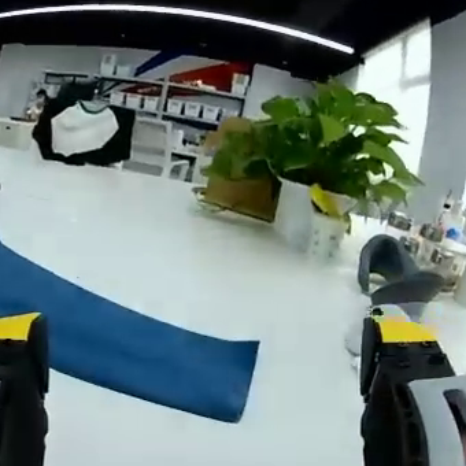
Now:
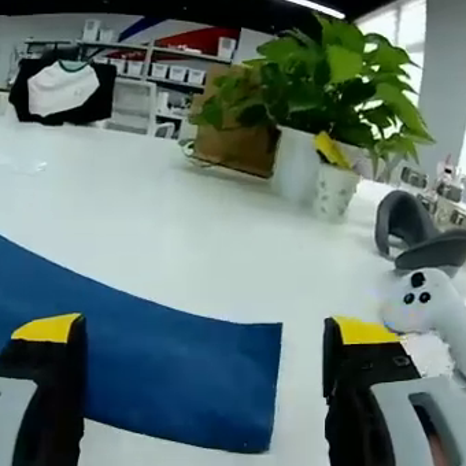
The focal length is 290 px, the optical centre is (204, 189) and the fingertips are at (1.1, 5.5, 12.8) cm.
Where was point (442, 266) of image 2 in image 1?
[408, 302]
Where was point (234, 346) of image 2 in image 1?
[223, 354]
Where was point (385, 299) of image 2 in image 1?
[351, 327]
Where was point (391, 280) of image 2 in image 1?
[362, 313]
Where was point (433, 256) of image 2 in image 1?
[401, 294]
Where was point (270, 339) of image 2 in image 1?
[249, 351]
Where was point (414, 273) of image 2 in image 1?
[374, 309]
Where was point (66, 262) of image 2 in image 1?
[104, 293]
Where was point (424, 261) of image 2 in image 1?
[392, 297]
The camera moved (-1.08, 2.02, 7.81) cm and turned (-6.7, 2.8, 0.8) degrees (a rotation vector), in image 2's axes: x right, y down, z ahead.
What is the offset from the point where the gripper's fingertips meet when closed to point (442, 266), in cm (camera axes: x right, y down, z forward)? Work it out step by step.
Match in image 1: (408, 302)
Lens distortion: too large to triangulate
Depth ≈ 22.1 cm
Right of the camera ≈ 25.0 cm
Down from the camera ≈ 8.1 cm
From the fingertips = (right, down, depth) − fingertips = (25.0, 8.1, 22.1) − (1.1, 5.5, 12.8) = (23.9, 2.6, 9.3) cm
Between the fingers? no
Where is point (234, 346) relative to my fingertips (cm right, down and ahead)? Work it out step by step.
Match in image 1: (223, 354)
Lens distortion: too large to triangulate
Depth ≈ 15.1 cm
Right of the camera ≈ 1.7 cm
Down from the camera ≈ 9.2 cm
From the fingertips = (right, down, depth) − fingertips = (1.7, 9.2, 15.1) − (1.1, 5.5, 12.8) = (0.6, 3.7, 2.3) cm
Between the fingers? no
